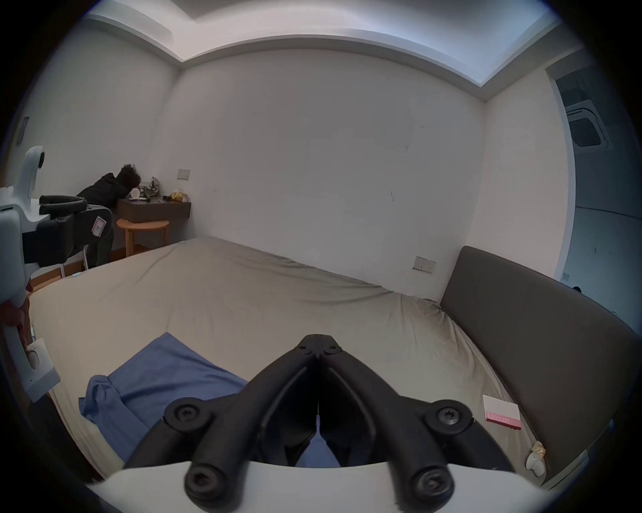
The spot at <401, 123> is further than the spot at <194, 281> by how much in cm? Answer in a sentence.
Along the optical axis, the spot at <401, 123> is offset behind the spot at <194, 281> by 31.8 cm.
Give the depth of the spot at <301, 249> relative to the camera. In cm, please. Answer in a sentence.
Relative to the camera, the spot at <301, 249> sits at a depth of 137.0 cm.
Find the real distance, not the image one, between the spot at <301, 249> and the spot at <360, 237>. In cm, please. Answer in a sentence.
The direct distance between the spot at <301, 249> and the spot at <360, 237> works out to 43.1 cm.
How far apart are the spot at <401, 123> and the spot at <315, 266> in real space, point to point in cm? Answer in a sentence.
The spot at <401, 123> and the spot at <315, 266> sit about 124.4 cm from each other.
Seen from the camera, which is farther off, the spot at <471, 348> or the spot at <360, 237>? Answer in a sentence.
When the spot at <471, 348> and the spot at <360, 237> are compared by camera distance, the farther is the spot at <360, 237>.
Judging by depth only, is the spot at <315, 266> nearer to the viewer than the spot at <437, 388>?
no
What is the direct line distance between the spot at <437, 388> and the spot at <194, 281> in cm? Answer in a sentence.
distance from the spot at <437, 388> to the spot at <194, 281> is roughly 108.7 cm
